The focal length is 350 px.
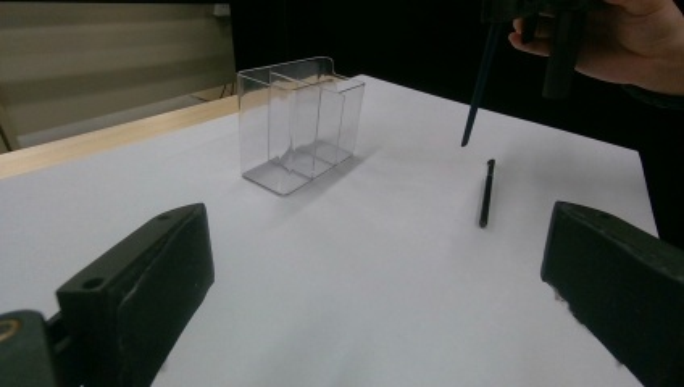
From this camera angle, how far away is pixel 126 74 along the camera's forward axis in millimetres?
1371

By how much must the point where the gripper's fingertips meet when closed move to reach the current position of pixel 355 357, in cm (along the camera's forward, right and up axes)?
(8.7, -0.2, -8.6)

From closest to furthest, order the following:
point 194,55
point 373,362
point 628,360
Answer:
point 628,360, point 373,362, point 194,55

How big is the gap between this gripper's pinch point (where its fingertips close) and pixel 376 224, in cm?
19.5

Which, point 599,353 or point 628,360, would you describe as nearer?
point 628,360

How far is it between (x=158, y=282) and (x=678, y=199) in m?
1.03

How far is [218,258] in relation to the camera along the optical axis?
250mm

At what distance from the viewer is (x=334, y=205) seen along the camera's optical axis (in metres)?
0.32

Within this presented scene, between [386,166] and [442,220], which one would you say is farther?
[386,166]

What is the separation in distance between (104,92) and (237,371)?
151.3 centimetres

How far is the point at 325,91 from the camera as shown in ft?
1.02

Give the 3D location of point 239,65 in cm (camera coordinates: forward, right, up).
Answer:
(138.8, -40.9, 51.1)

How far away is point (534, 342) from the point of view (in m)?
0.22

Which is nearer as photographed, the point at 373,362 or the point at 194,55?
the point at 373,362

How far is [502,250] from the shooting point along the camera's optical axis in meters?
0.30

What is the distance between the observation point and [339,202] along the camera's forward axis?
12.93 inches

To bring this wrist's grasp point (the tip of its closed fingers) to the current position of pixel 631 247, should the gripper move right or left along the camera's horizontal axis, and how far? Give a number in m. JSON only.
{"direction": "right", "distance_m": 0.042}

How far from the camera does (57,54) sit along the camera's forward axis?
1.18 metres

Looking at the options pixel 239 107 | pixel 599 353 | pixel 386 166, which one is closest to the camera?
pixel 599 353

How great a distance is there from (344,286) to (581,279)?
185 mm

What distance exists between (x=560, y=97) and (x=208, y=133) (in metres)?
0.38

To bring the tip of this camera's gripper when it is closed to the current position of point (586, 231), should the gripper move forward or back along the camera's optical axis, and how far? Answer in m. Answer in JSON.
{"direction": "back", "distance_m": 0.045}

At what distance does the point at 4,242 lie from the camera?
0.779ft

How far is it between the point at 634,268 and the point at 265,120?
0.908 feet

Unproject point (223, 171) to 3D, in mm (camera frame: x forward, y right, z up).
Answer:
(348, -118, 22)

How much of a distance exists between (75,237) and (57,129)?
4.408ft

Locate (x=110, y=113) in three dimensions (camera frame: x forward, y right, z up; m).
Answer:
(1.384, -0.923, 0.319)
